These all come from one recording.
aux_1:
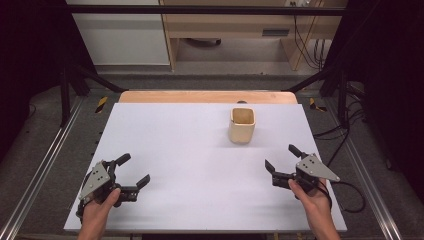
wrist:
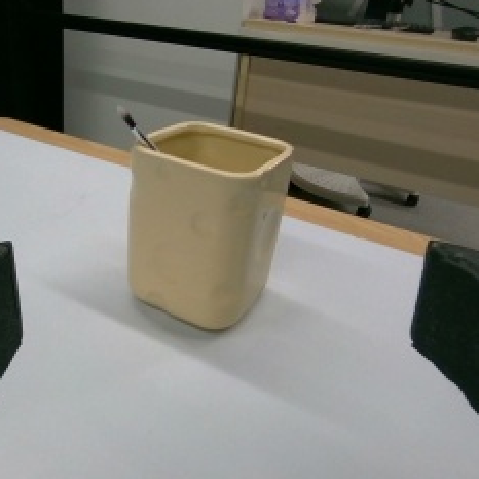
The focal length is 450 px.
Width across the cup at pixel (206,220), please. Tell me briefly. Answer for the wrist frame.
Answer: Close to 3.6 inches.
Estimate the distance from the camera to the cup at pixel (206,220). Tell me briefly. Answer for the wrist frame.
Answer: Roughly 9.5 inches from the viewpoint.
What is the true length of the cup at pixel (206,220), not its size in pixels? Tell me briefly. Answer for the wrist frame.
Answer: 5.2 inches or so.
